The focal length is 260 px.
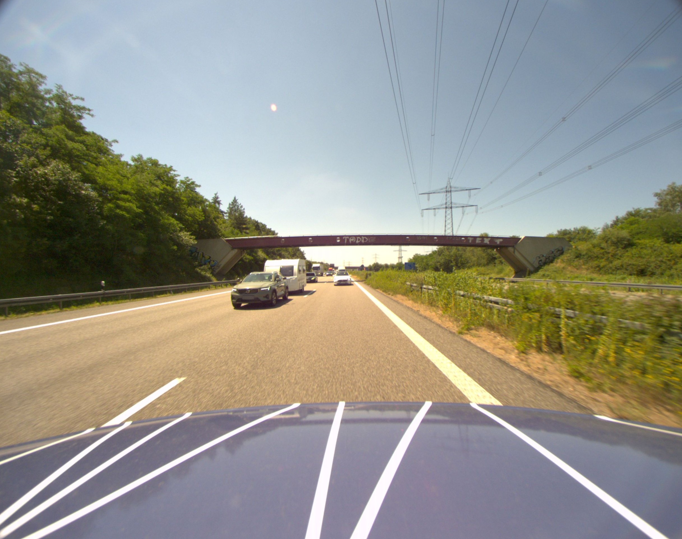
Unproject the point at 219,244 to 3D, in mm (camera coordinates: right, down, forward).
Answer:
(-17372, -3578, 36750)

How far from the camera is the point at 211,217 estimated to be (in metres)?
43.4

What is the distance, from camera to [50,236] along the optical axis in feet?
52.6

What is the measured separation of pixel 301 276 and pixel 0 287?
627 inches

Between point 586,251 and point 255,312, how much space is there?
43294 millimetres

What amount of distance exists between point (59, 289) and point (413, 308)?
21534mm

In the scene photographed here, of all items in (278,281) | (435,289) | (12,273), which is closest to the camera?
(435,289)

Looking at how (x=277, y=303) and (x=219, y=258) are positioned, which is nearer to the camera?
(x=277, y=303)

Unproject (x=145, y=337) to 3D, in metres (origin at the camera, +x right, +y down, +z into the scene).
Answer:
(-5.40, 1.87, 7.08)

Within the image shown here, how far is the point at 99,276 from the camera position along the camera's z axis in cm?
2018

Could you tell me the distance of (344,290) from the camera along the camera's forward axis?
2035 cm

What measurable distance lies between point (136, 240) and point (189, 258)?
47.1 ft

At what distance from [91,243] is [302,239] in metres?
22.4

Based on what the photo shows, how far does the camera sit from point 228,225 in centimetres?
5733

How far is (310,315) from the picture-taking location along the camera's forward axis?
9475 mm

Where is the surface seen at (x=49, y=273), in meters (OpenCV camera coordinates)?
(-19.42, 0.25, 17.16)

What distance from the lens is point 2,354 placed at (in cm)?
582

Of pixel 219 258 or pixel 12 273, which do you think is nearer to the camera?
pixel 12 273

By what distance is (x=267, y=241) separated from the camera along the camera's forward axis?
37.1 metres

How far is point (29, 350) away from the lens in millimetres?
6089

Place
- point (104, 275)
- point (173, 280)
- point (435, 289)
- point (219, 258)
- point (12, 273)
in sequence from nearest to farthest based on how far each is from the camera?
point (435, 289)
point (12, 273)
point (104, 275)
point (173, 280)
point (219, 258)

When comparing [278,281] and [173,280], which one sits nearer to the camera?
[278,281]

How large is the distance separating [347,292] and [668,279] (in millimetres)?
28427
